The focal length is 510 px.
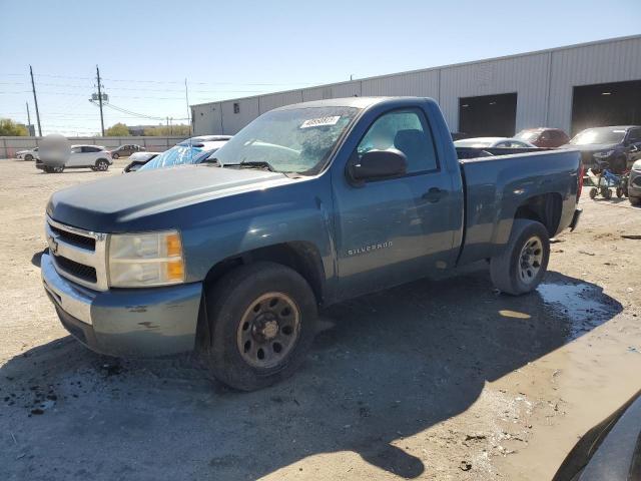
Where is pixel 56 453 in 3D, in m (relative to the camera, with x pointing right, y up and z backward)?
(-1.46, -1.18, -2.84)

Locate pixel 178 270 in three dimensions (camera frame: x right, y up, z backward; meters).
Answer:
(-0.83, -0.17, -3.00)

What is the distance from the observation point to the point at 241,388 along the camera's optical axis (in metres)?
3.42

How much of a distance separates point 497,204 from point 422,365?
71.0 inches

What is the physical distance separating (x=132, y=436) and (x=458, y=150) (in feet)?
17.2

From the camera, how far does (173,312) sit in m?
2.98

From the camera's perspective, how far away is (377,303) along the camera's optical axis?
5293mm

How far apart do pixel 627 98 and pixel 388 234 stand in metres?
38.4

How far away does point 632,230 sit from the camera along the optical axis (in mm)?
8711

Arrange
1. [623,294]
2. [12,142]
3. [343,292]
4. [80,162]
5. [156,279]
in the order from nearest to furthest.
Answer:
1. [156,279]
2. [343,292]
3. [623,294]
4. [80,162]
5. [12,142]

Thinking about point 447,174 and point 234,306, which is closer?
point 234,306

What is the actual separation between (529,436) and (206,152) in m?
6.76

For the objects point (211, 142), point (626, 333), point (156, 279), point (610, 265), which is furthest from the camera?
point (211, 142)

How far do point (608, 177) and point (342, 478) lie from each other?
12426 mm

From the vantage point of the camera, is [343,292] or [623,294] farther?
[623,294]

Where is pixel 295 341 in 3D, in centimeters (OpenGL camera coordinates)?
(-17, -71, -364)

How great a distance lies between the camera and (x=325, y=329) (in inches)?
183

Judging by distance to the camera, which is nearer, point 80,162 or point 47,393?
point 47,393

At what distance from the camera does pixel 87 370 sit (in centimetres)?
381

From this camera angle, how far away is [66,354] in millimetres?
4070

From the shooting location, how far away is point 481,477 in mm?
2684

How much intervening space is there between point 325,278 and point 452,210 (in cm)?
141

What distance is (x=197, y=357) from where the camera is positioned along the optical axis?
3.47 m
